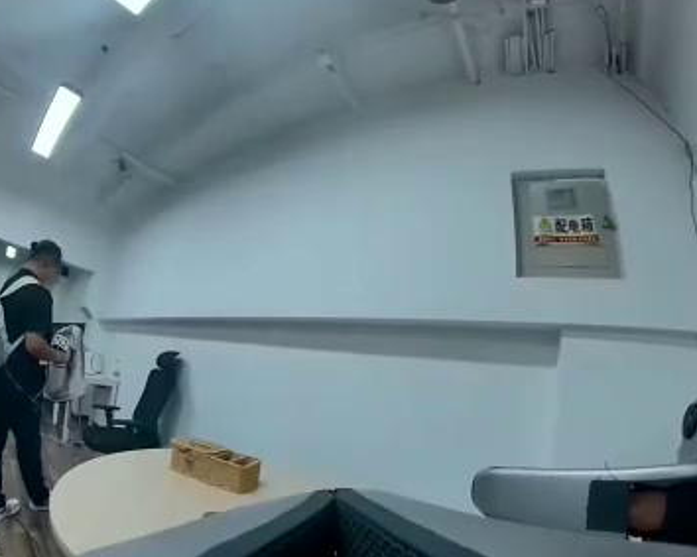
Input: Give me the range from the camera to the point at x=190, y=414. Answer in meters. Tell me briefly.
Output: The camera is separated from the point at x=190, y=414 by 1.910 m.
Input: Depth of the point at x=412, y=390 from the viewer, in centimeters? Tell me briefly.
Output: The point at x=412, y=390 appears at a camera distance of 136.5 cm.
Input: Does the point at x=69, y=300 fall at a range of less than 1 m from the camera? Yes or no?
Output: no
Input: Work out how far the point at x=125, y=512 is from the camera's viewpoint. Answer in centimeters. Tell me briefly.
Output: The camera sees the point at x=125, y=512 at a depth of 41.1 cm.
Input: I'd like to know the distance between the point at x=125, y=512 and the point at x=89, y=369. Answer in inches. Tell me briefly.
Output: The point at x=125, y=512 and the point at x=89, y=369 are 124.1 in apart.
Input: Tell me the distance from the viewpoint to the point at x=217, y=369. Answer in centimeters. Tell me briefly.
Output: The distance between the lens and the point at x=217, y=369 is 195.4 cm.
